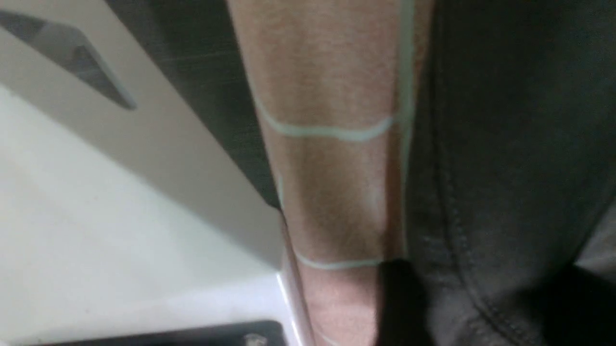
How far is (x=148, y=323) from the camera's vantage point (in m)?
0.141

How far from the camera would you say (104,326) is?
141 mm
